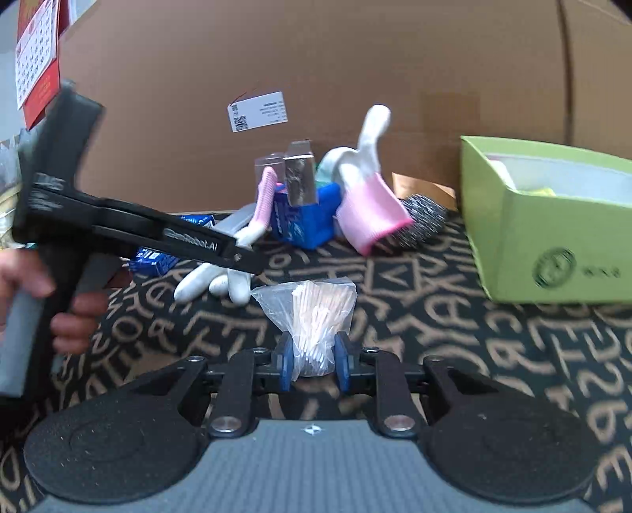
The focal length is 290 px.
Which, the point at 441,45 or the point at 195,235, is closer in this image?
the point at 195,235

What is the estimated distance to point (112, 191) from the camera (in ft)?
1.580

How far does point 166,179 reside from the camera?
1.416 feet

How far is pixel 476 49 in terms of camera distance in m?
0.222

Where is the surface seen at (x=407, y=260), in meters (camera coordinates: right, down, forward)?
(0.082, -0.005, 0.254)

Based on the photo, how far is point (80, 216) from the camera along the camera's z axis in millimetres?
106

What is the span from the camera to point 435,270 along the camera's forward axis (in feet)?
0.774

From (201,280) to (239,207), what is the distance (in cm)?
21.2

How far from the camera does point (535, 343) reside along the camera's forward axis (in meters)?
0.151

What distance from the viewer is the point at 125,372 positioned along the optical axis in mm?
170

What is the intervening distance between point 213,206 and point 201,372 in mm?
397

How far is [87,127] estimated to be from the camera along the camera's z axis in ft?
0.357

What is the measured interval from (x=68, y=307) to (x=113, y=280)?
1.38 inches

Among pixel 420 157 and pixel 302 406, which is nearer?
pixel 302 406

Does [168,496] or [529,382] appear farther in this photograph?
[529,382]

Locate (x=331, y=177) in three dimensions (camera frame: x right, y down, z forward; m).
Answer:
(0.016, -0.088, 0.284)

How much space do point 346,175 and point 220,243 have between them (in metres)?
0.154

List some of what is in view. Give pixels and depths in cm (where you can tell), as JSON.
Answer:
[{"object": "green box", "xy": [553, 252], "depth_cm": 15.3}, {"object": "swab bag", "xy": [311, 315]}, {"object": "scourer", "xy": [424, 222], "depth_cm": 25.5}]
